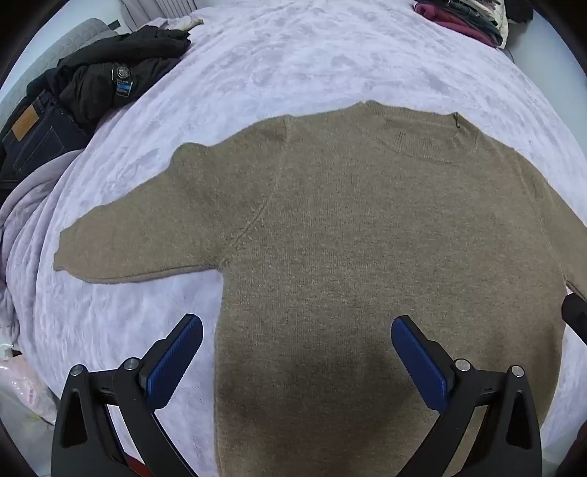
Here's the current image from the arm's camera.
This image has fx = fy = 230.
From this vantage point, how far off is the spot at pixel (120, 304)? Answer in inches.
8.5
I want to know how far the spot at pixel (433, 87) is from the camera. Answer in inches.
9.1
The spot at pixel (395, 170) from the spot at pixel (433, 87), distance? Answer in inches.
7.9
